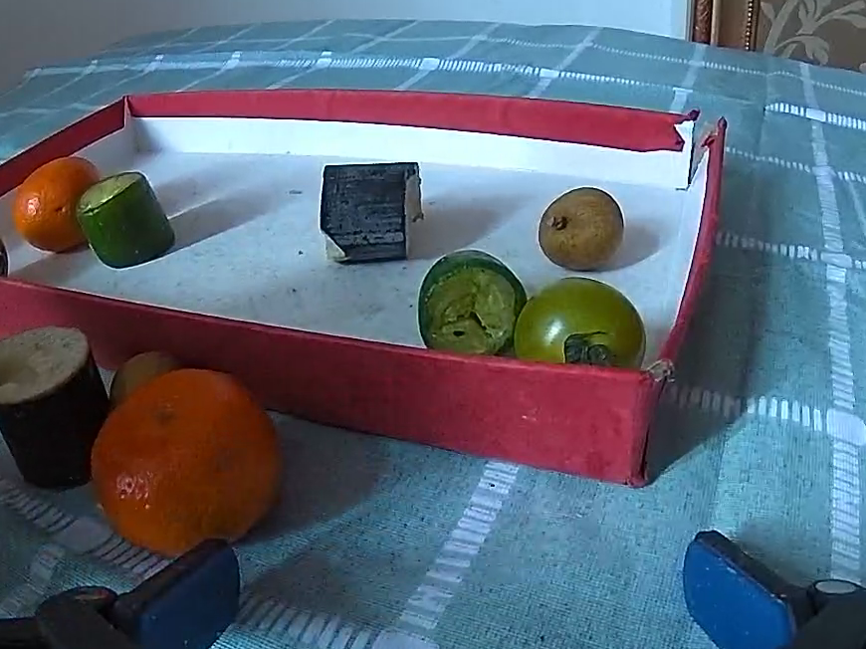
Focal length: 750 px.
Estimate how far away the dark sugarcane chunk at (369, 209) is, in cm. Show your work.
Physical size ≈ 3.5 cm
Edge pixels: (368, 164), (372, 262)
Size in the image = √((372 − 368)² + (262 − 164)²) = 98 px
Distance = focal length × physical size ÷ size in the image = 750 × 3.5 ÷ 98 = 26.8 cm
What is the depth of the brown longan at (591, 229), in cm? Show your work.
Physical size ≈ 3.0 cm
Edge pixels: (538, 229), (624, 229)
Size in the image = 624 − 538 = 86 px
Distance = focal length × physical size ÷ size in the image = 750 × 3.0 ÷ 86 = 26.2 cm
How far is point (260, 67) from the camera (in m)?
0.54
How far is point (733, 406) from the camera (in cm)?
20.2
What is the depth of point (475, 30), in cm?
60.0
